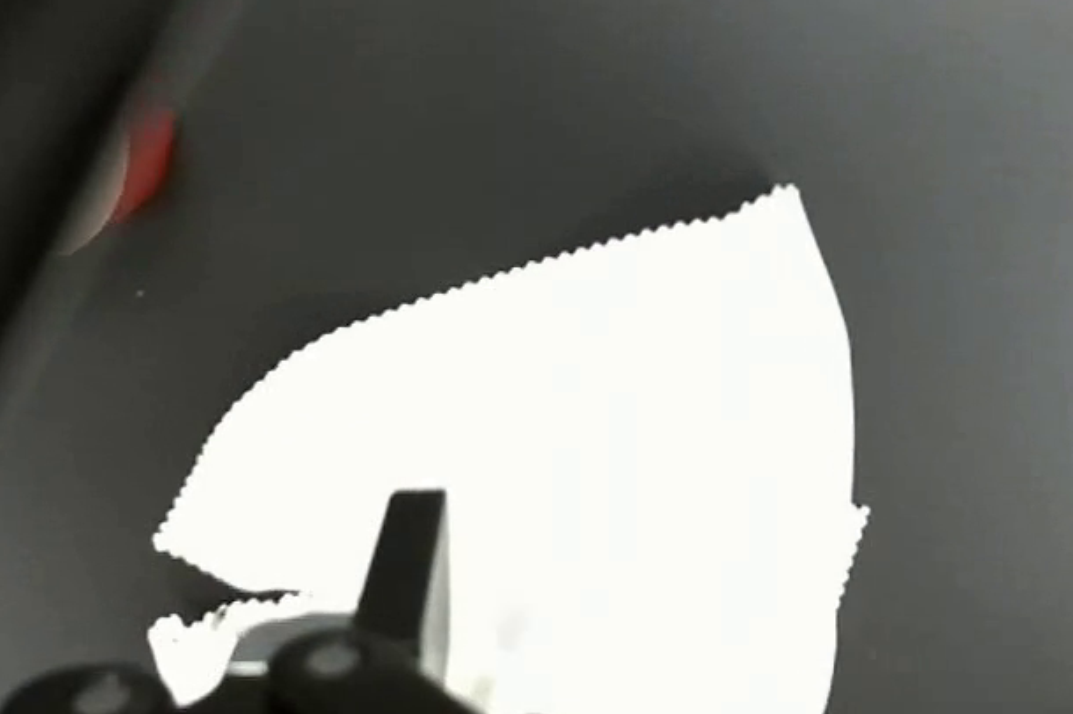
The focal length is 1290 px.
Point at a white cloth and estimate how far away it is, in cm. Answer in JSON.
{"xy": [602, 389], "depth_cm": 25.7}
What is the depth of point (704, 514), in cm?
26.6
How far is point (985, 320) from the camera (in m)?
0.248
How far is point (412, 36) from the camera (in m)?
0.235
